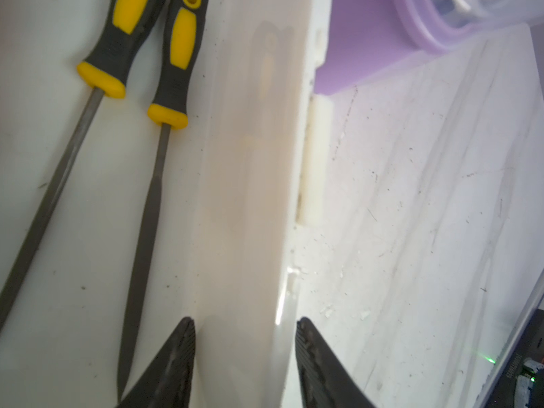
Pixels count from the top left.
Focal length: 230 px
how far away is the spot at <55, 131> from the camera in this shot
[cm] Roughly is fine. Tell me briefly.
8 centimeters from the camera.

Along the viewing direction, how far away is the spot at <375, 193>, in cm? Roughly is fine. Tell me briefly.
Looks like 18 centimeters.

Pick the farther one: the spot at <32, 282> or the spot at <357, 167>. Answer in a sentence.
The more distant is the spot at <357, 167>.

